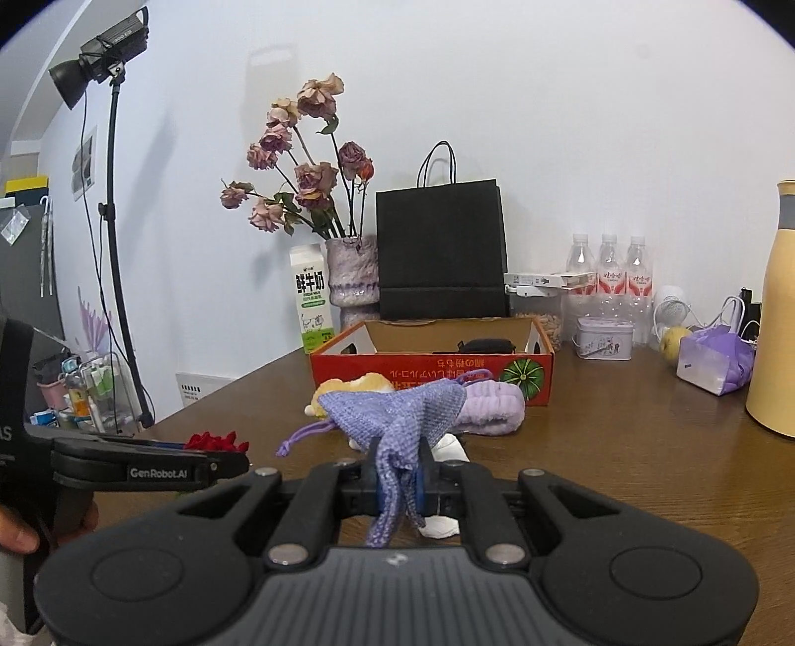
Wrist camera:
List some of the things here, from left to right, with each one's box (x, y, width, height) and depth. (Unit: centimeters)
- milk carton: [290, 243, 44, 111], 75.4 cm
- yellow plush toy: [305, 373, 90, 45], 43.2 cm
- red cardboard box: [310, 318, 244, 88], 71.5 cm
- flower vase: [325, 236, 55, 94], 73.9 cm
- black paper bag: [377, 142, 131, 178], 67.9 cm
- clear plastic bottle: [564, 234, 32, 105], 66.2 cm
- small white tin box: [575, 317, 59, 43], 58.3 cm
- clear plastic bottle: [597, 234, 30, 86], 62.2 cm
- clear plastic bottle: [625, 237, 27, 108], 60.2 cm

